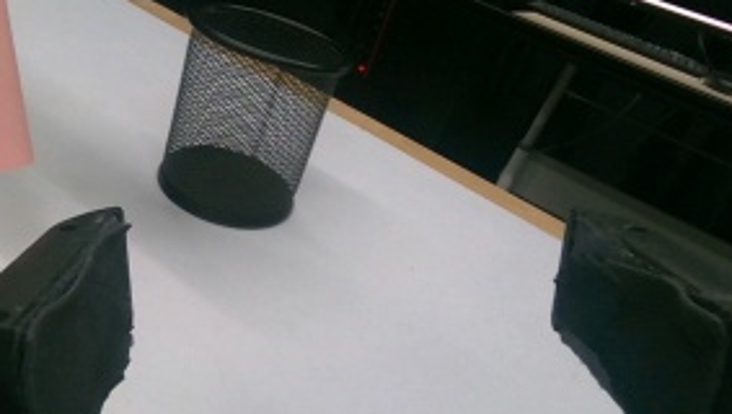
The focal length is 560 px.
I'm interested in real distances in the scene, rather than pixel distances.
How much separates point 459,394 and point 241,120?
0.538ft

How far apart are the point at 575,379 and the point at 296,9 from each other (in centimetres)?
158.7

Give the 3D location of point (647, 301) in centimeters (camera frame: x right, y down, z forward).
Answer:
(3.7, 1.2, 8.0)

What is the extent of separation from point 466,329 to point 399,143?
302mm

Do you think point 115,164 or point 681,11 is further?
point 681,11

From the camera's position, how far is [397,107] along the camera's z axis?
194.3cm

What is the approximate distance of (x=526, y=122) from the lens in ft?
5.68

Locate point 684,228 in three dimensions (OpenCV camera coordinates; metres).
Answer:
(0.851, 0.059, 1.639)

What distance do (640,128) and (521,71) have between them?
0.36m

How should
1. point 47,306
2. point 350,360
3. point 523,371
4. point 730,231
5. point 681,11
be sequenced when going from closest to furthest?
1. point 47,306
2. point 350,360
3. point 523,371
4. point 681,11
5. point 730,231

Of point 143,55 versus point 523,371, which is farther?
point 143,55

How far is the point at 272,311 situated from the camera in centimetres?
25.8

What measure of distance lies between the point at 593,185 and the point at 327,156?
1454 millimetres

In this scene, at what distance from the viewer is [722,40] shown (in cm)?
149.8

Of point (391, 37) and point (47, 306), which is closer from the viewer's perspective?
point (47, 306)

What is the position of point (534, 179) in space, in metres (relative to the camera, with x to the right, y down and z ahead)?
(0.498, -0.083, 1.776)

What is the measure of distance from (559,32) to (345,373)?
1.09 metres

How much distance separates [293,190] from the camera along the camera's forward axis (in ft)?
1.05

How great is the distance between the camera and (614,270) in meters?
0.09

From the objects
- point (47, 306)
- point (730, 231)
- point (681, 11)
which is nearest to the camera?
point (47, 306)

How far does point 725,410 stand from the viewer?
0.230 feet

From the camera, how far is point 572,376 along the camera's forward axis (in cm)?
30.6

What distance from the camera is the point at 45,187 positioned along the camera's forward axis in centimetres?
26.8
